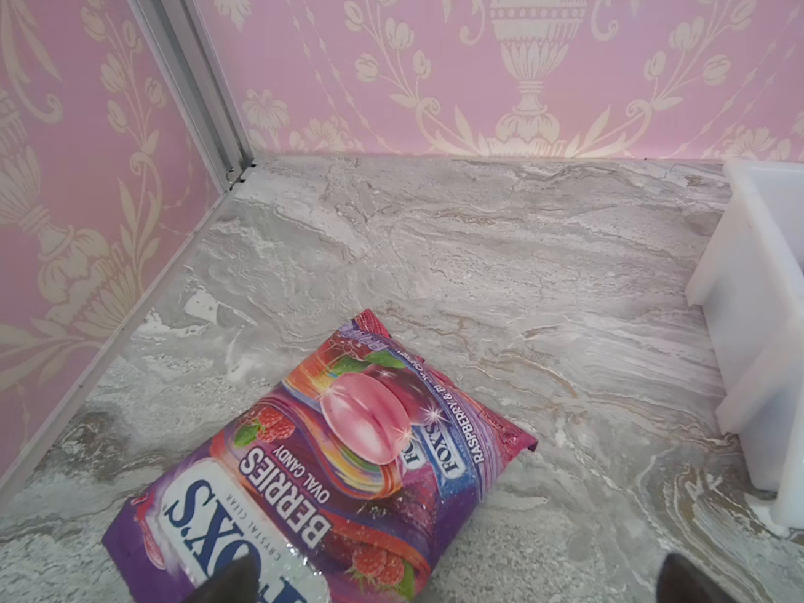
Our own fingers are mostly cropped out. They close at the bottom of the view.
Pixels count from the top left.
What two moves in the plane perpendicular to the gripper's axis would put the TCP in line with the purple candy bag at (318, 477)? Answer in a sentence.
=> The in-plane displacement from the gripper axis to the purple candy bag at (318, 477) amounts to 2.3 inches left and 1.6 inches down.
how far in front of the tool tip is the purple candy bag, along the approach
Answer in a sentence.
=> In the pointing direction, the distance still to close between the jaws and the purple candy bag is 2.8 inches.
